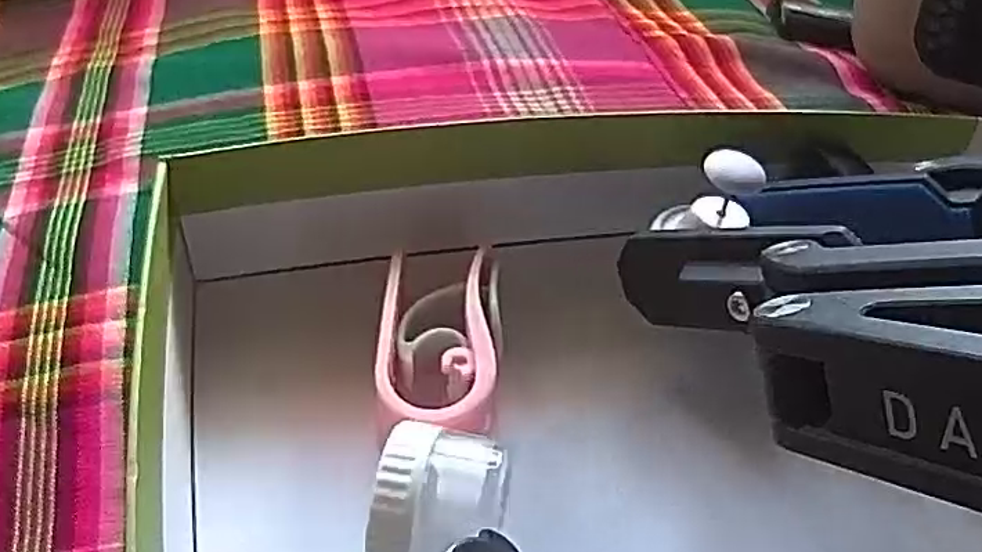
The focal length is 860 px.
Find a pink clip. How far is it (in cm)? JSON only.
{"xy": [439, 350], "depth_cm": 15.7}
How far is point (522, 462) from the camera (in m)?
0.158
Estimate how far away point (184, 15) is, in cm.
26.7
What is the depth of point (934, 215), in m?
0.142
